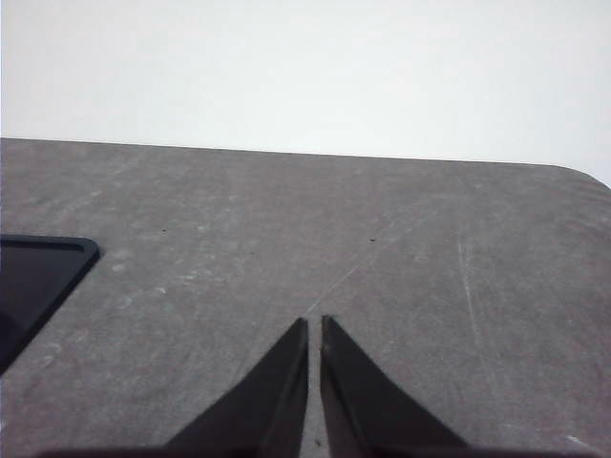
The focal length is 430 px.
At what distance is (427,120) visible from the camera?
2.252 ft

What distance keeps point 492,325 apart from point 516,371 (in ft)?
0.161

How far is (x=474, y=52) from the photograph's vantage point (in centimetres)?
63.7

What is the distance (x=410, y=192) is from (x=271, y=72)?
27.9 cm

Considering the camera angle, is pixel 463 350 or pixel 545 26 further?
pixel 545 26

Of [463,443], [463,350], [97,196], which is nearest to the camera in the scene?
[463,443]

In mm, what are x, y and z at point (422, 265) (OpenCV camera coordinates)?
(108, 38, 429)

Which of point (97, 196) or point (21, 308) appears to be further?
point (97, 196)

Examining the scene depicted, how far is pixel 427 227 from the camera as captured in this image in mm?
504

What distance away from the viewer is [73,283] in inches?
14.51

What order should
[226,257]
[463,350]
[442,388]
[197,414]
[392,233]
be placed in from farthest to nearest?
1. [392,233]
2. [226,257]
3. [463,350]
4. [442,388]
5. [197,414]

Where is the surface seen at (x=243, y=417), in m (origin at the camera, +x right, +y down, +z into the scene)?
(-0.012, 0.033, 0.074)

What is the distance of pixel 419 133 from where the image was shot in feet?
2.284

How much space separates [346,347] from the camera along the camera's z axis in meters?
0.103

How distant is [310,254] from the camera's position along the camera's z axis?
437mm

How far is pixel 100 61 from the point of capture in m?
0.653

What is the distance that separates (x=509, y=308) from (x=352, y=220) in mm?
198

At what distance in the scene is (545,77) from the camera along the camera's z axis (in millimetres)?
651

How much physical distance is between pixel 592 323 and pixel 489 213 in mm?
212

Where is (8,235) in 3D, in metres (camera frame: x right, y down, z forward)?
(-0.301, 0.007, 0.426)

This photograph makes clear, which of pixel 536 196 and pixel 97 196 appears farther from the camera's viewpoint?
pixel 536 196

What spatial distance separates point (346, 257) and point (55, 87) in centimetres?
55.1

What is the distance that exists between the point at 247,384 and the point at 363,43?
2.073 feet
